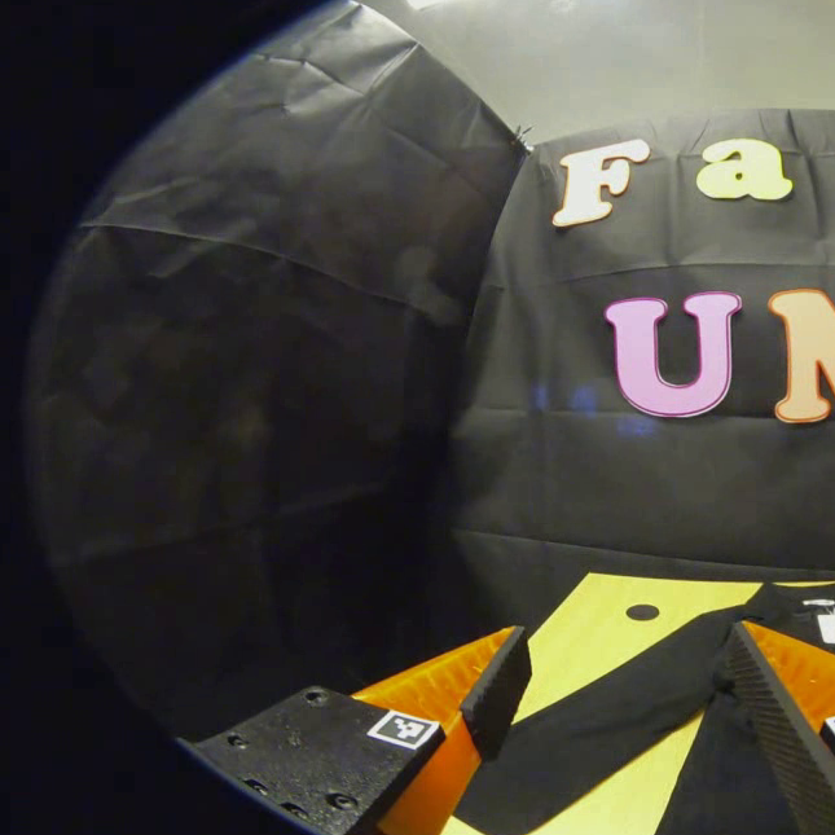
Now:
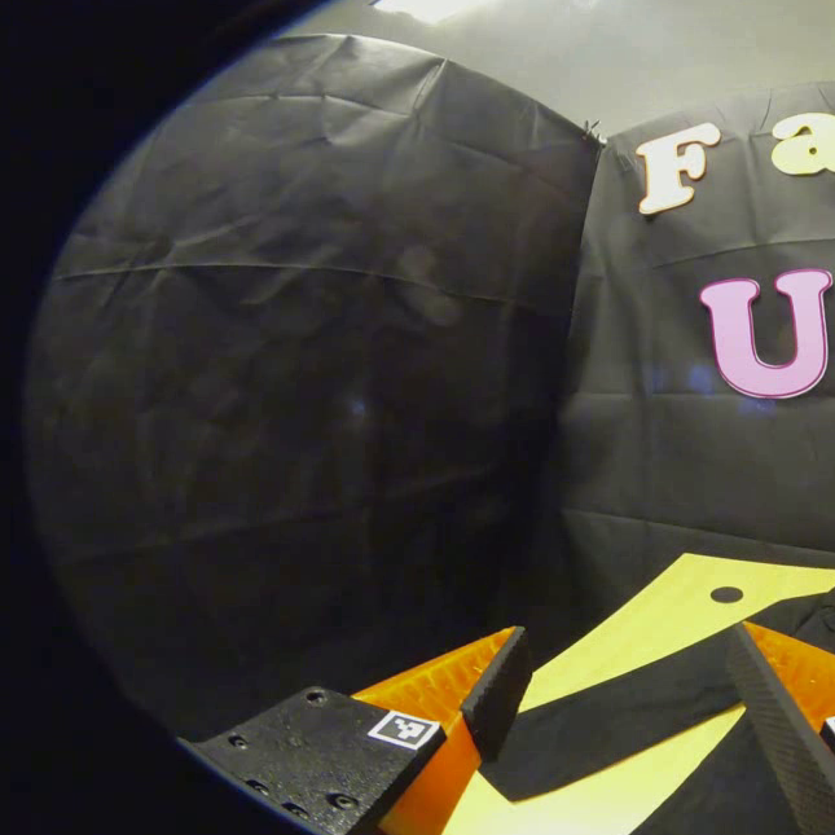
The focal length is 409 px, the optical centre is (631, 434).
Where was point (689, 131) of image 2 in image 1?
[618, 146]
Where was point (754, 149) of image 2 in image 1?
[680, 170]
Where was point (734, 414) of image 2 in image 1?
[634, 433]
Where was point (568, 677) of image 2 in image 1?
hidden
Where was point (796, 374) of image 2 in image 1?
[698, 394]
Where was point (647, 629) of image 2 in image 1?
[573, 650]
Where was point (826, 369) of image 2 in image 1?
[728, 389]
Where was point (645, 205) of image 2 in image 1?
[559, 217]
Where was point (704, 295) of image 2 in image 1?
[610, 313]
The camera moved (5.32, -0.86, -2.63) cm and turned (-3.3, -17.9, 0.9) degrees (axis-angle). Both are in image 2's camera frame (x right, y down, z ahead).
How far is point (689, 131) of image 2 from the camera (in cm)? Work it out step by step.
Match in image 1: (618, 146)
Lens distortion: too large to triangulate
Depth by eye ≈ 86.0 cm
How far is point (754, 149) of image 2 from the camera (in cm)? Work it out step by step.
Match in image 1: (680, 170)
Lens distortion: too large to triangulate
Depth by eye ≈ 76.4 cm
